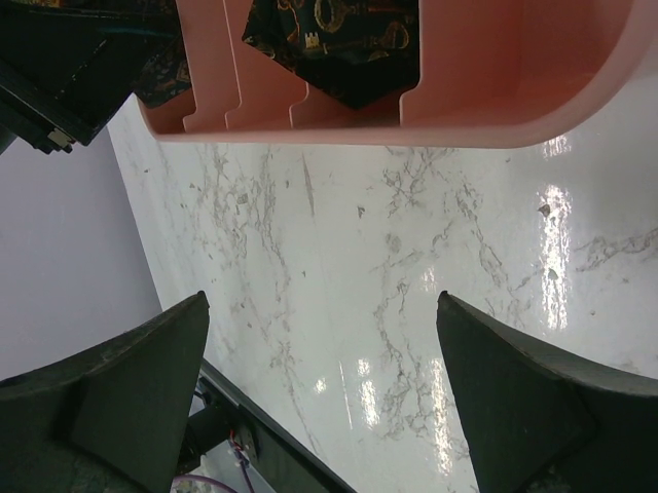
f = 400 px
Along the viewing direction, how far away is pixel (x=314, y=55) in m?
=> Roughly 0.116 m.
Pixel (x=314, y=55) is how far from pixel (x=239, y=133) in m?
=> Roughly 0.081 m.
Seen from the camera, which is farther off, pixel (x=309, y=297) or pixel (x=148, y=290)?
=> Pixel (x=148, y=290).
